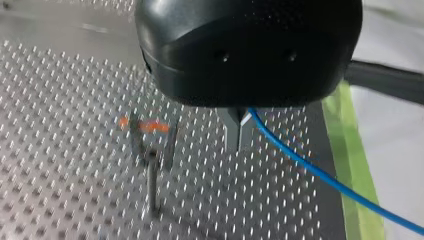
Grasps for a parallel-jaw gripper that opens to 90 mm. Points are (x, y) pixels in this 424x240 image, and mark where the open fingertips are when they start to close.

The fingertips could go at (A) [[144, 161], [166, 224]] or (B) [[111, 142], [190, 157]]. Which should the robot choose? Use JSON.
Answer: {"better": "B", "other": "misses"}

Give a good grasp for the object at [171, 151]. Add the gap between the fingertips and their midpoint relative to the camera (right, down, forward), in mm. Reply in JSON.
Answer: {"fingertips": [[107, 136], [196, 155]], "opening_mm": 66, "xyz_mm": [-46, 12, 223]}

